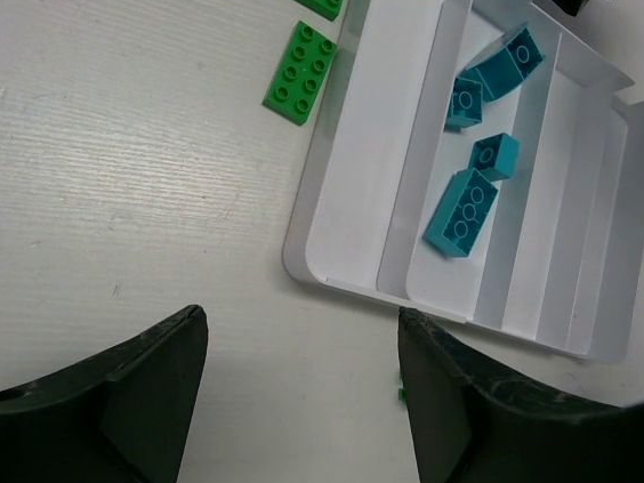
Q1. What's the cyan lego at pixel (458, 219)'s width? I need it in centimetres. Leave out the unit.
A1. 4.0

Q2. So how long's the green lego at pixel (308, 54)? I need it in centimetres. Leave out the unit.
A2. 6.6

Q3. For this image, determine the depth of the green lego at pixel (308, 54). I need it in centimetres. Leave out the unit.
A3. 30.8

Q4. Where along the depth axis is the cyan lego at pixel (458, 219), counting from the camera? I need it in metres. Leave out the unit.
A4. 0.349

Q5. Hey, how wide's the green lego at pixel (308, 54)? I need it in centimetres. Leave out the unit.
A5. 3.2

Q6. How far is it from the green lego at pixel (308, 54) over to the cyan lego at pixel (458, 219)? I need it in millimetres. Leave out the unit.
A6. 165

